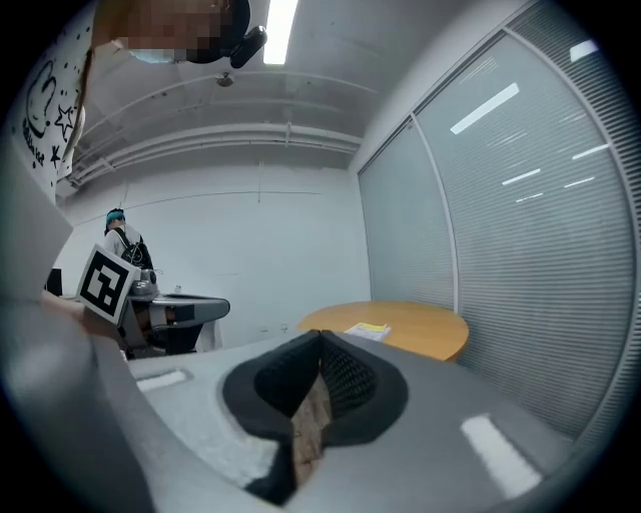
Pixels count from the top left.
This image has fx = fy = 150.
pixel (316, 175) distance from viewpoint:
2.21 metres.
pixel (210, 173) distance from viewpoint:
1.81 metres.
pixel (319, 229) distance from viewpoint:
2.10 metres.
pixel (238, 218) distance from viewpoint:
1.85 metres.
